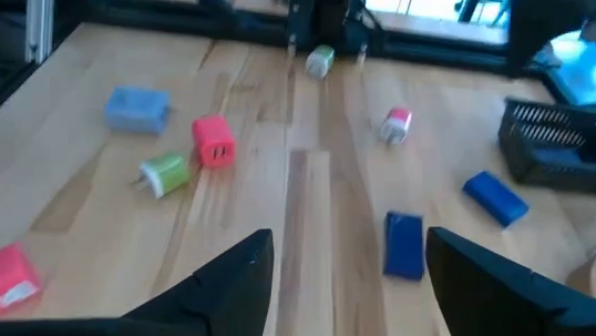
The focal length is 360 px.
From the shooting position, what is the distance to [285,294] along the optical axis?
290 mm

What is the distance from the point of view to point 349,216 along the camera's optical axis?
35.0 centimetres

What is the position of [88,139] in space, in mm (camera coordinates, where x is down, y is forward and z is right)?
(-30, 390, -219)

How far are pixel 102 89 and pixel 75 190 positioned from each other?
0.16 meters

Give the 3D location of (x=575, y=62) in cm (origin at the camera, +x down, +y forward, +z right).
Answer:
(-81.3, 263.4, 213.7)

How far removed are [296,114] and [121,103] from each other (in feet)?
0.64

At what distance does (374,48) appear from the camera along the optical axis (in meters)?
0.56

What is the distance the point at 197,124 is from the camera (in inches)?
14.65

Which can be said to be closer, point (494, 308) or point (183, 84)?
point (494, 308)

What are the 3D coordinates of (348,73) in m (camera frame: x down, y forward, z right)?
(-0.139, 0.533, 0.075)

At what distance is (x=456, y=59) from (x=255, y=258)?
589 millimetres

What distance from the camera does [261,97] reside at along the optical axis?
472mm

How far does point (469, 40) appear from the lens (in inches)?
24.28

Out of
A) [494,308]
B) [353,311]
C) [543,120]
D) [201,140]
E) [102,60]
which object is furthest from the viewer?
[102,60]

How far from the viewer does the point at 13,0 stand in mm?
538

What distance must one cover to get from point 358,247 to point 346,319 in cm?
6.9

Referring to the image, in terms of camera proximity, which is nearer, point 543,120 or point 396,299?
point 396,299

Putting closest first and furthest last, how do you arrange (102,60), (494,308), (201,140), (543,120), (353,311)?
(494,308), (353,311), (201,140), (543,120), (102,60)

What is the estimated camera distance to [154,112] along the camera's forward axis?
1.279ft

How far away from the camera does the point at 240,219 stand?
33.7 cm

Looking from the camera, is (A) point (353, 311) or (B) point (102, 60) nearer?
(A) point (353, 311)

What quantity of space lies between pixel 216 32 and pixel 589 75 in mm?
3015

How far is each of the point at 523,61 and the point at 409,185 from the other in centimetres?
15.9
